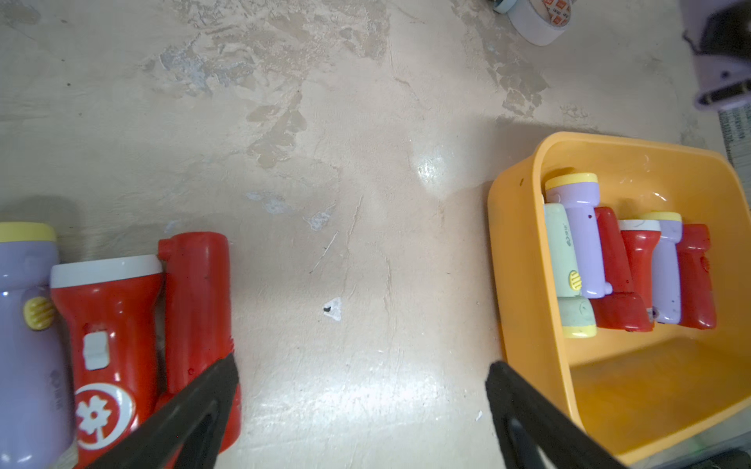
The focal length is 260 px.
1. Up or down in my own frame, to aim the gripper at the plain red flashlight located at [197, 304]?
down
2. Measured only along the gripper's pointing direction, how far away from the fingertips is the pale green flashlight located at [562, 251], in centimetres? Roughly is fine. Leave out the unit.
15
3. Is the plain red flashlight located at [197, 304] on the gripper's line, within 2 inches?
no
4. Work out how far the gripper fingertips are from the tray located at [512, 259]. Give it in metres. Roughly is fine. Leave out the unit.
0.20
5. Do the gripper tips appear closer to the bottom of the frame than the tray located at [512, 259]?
yes
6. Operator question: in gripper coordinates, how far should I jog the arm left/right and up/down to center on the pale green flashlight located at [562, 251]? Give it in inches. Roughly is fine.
7 to the right, 2 down
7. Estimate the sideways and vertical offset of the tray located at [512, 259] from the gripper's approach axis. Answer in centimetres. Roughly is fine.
13 to the right, 4 down
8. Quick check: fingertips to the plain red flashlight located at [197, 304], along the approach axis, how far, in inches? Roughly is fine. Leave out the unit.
2
